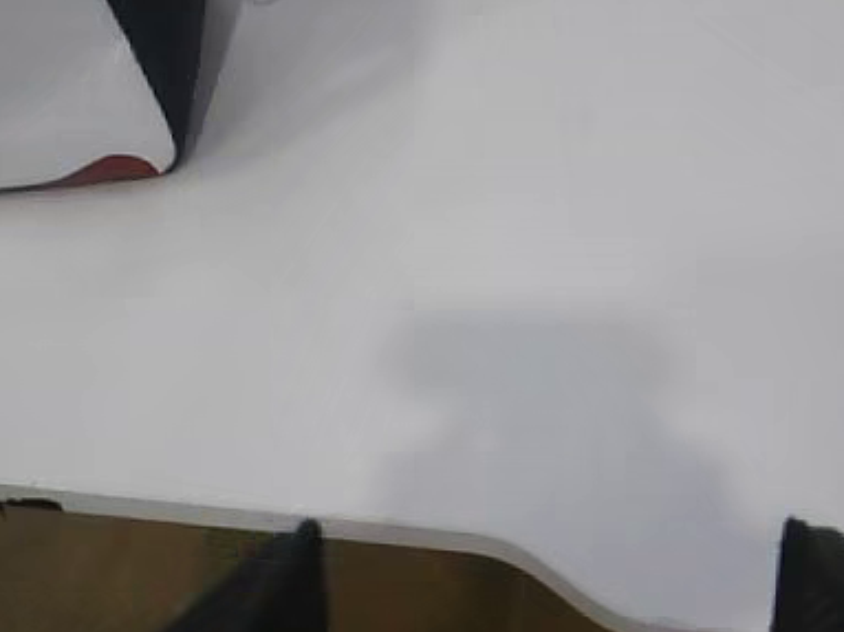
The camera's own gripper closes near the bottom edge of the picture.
Is the target, the bag at (29, 18), left or right of where the fingers are?
Options: left | right
left

What's the depth to the bag at (29, 18)?
Options: 55.0 centimetres | 37.5 centimetres
37.5 centimetres

